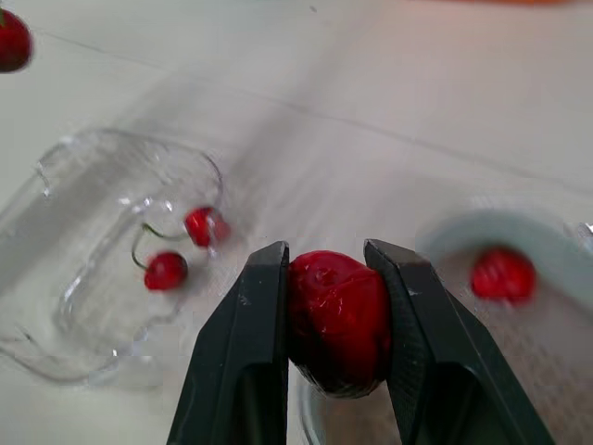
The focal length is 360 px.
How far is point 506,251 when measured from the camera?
7.19 inches

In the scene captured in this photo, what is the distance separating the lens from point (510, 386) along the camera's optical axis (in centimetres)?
5.7

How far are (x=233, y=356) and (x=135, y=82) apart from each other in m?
0.445

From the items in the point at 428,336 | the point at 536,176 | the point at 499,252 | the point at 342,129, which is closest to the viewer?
the point at 428,336

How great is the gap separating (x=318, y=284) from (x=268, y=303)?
0.051ft

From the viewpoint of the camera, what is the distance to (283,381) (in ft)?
0.200

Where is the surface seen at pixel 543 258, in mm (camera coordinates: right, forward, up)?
(120, 173, -17)

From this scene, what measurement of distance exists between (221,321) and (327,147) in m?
0.269

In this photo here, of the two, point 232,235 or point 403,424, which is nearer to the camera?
point 403,424

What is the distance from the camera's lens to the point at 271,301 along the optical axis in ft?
0.221

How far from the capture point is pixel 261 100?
0.368 m

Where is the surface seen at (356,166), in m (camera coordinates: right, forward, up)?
(0.049, 0.301, 0.048)

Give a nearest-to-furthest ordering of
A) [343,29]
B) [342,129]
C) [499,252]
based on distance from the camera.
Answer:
[499,252], [342,129], [343,29]

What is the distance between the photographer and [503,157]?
0.278 m

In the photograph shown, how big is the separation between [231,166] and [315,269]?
0.259 metres

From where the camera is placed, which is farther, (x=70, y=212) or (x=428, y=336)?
(x=70, y=212)

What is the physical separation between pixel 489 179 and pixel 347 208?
4.29 inches

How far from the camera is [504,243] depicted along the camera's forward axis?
0.597 ft

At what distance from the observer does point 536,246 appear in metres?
0.172

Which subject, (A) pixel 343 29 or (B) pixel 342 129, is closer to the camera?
(B) pixel 342 129

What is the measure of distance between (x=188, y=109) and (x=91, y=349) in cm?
24.5

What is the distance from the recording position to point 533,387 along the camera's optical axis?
17.3 cm

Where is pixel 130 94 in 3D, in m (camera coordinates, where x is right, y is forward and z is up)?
(-0.191, 0.409, 0.149)
